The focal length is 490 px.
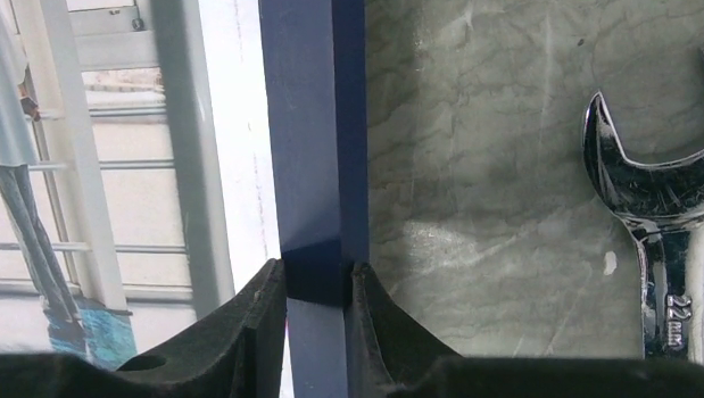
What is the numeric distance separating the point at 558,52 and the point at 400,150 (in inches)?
2.12

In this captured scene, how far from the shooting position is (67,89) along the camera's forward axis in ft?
0.644

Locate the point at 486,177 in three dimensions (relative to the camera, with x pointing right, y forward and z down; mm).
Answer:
(42, 155, -7)

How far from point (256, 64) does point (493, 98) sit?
78 mm

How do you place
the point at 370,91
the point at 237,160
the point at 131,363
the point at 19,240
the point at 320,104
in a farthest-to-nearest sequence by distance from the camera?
the point at 19,240
the point at 237,160
the point at 370,91
the point at 320,104
the point at 131,363

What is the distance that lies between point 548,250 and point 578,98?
48 mm

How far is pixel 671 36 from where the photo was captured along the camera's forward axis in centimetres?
12.6

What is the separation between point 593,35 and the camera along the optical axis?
0.132m

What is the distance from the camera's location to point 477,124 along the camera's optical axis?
0.151 meters

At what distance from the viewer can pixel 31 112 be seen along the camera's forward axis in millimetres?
207

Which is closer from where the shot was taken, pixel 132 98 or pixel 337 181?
pixel 337 181

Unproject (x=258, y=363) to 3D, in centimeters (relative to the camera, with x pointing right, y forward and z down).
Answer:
(-1.8, 9.4, 3.2)

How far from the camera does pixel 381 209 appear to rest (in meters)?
0.172

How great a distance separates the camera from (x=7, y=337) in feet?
0.873

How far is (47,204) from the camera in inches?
8.73

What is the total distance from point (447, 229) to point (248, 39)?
3.60 inches

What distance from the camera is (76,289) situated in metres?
0.236

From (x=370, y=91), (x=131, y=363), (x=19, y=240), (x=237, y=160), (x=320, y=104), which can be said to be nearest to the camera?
(x=131, y=363)

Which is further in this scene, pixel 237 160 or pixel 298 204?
pixel 237 160

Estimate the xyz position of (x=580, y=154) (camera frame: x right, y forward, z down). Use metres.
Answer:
(0.066, 0.143, -0.013)

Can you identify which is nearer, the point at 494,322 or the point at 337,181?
the point at 337,181

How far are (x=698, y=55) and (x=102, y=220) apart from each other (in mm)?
221

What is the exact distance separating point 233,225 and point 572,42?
131mm
